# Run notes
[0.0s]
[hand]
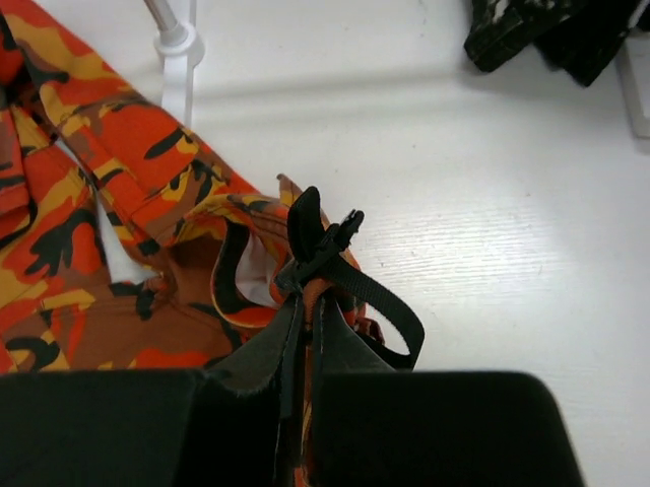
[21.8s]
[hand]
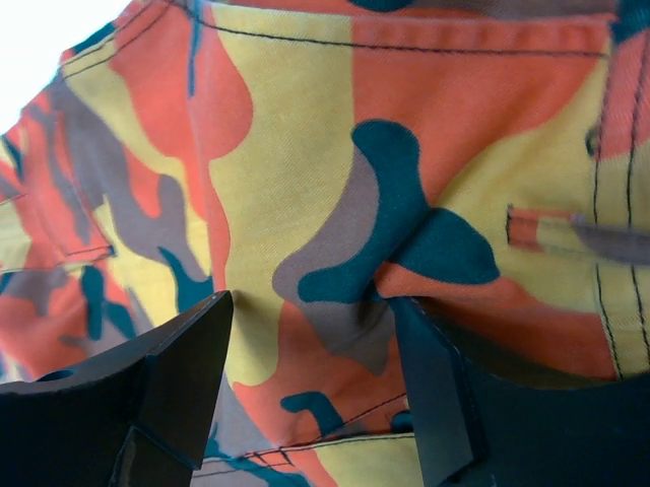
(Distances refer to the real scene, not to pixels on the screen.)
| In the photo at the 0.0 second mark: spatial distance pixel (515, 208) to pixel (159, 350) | 36.9 cm. |
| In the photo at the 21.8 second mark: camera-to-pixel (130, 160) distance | 22.2 cm. |
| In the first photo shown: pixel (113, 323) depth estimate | 39.5 cm. |
